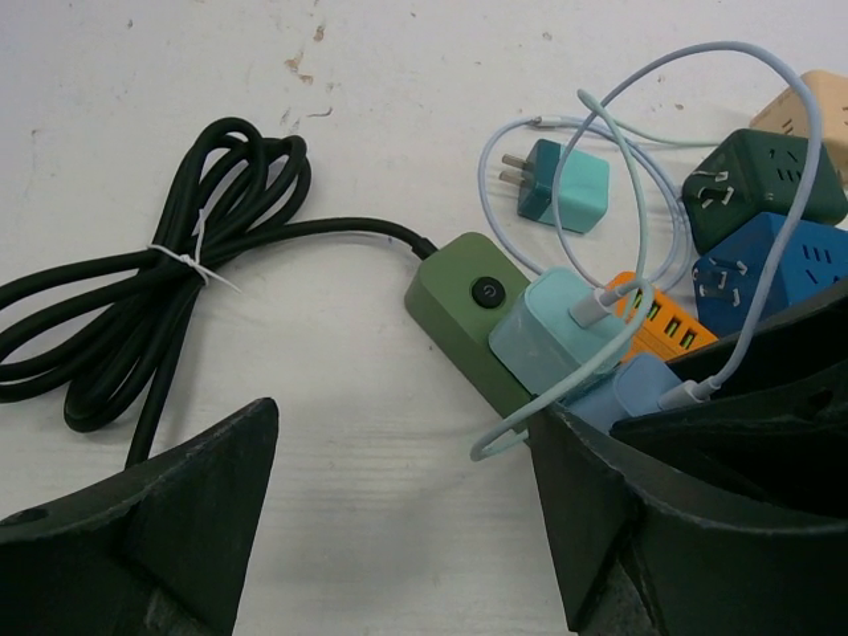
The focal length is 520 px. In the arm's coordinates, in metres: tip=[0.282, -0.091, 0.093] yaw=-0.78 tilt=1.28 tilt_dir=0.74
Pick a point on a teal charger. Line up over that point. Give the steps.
Teal charger: at (537, 341)
Where the gripper would land: (375, 460)
Offset right in the picture: about 0.052 m
Offset up in the picture: about 0.033 m
Picture right, in the arm's axes = (cos(yaw), sin(yaw)) = (cos(-0.78), sin(-0.78)) = (0.711, -0.703)
Picture up, in the arm's axes = (-sin(yaw), cos(yaw)) = (0.703, 0.711)
Move = offset right * picture right + offset up * picture up = 0.052 * (0.711, -0.703) + 0.033 * (0.703, 0.711) = (0.060, -0.013) m
New position = tip + move = (0.282, -0.091) + (0.060, -0.013) = (0.342, -0.104) m
Distance to move = sqrt(0.060^2 + (-0.013)^2) = 0.061 m
Lined up to begin with (within 0.02 m)? 0.061 >= 0.02, so no
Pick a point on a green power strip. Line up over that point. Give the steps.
Green power strip: at (467, 285)
Where the gripper would land: (375, 460)
Offset right in the picture: about 0.035 m
Offset up in the picture: about 0.074 m
Picture right, in the arm's axes = (cos(yaw), sin(yaw)) = (cos(-0.78), sin(-0.78)) = (0.711, -0.703)
Picture up, in the arm's axes = (-sin(yaw), cos(yaw)) = (0.703, 0.711)
Move = offset right * picture right + offset up * picture up = 0.035 * (0.711, -0.703) + 0.074 * (0.703, 0.711) = (0.077, 0.028) m
New position = tip + move = (0.282, -0.091) + (0.077, 0.028) = (0.359, -0.063) m
Distance to move = sqrt(0.077^2 + 0.028^2) = 0.082 m
Lined up to begin with (within 0.02 m)? 0.082 >= 0.02, so no
